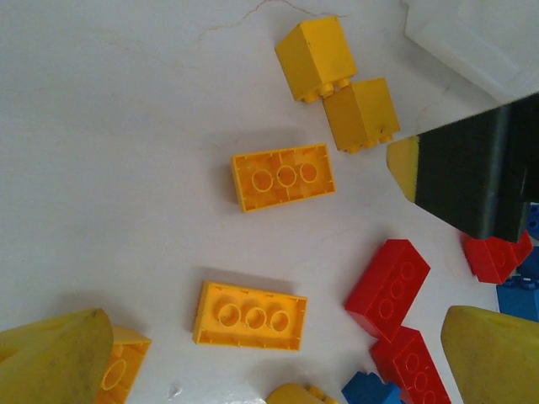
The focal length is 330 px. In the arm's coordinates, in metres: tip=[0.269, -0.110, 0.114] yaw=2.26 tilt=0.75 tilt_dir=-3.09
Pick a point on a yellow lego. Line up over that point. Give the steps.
Yellow lego: pixel (240, 317)
Where the gripper would land: (186, 287)
Gap right in the picture ≈ 0.026 m
Gap up in the picture ≈ -0.017 m
Picture right, in the arm's axes = (cos(yaw), sin(yaw)) = (cos(2.26), sin(2.26)) = (-0.636, 0.772)
Picture up, in the arm's axes = (-sin(yaw), cos(yaw)) = (-0.772, -0.636)
Move = gap right × picture right + gap up × picture up = 0.026 × (-0.636, 0.772) + (-0.017) × (-0.772, -0.636) = (-0.003, 0.031) m
New position = tip + move = (0.269, -0.110) + (-0.003, 0.031) = (0.266, -0.079) m
Length of the move = √((-0.003)² + 0.031²) = 0.031 m
Lined up already (within 0.02 m)? 0.031 ≥ 0.02, so no
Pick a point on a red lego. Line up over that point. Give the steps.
Red lego: pixel (379, 303)
Where the gripper would land: (186, 287)
Gap right in the picture ≈ 0.120 m
Gap up in the picture ≈ -0.016 m
Picture right, in the arm's axes = (cos(yaw), sin(yaw)) = (cos(2.26), sin(2.26)) = (-0.636, 0.772)
Picture up, in the arm's axes = (-sin(yaw), cos(yaw)) = (-0.772, -0.636)
Move = gap right × picture right + gap up × picture up = 0.120 × (-0.636, 0.772) + (-0.016) × (-0.772, -0.636) = (-0.064, 0.103) m
New position = tip + move = (0.269, -0.110) + (-0.064, 0.103) = (0.205, -0.007) m
Length of the move = √((-0.064)² + 0.103²) = 0.121 m
Lined up already (within 0.02 m)? 0.121 ≥ 0.02, so no
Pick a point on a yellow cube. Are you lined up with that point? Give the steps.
Yellow cube: pixel (360, 111)
Where the gripper would land: (186, 287)
Gap right in the picture ≈ 0.099 m
Gap up in the picture ≈ 0.105 m
Picture right, in the arm's axes = (cos(yaw), sin(yaw)) = (cos(2.26), sin(2.26)) = (-0.636, 0.772)
Picture up, in the arm's axes = (-sin(yaw), cos(yaw)) = (-0.772, -0.636)
Move = gap right × picture right + gap up × picture up = 0.099 × (-0.636, 0.772) + 0.105 × (-0.772, -0.636) = (-0.144, 0.010) m
New position = tip + move = (0.269, -0.110) + (-0.144, 0.010) = (0.125, -0.100) m
Length of the move = √((-0.144)² + 0.010²) = 0.144 m
Lined up (within 0.02 m)? 0.144 ≥ 0.02, so no
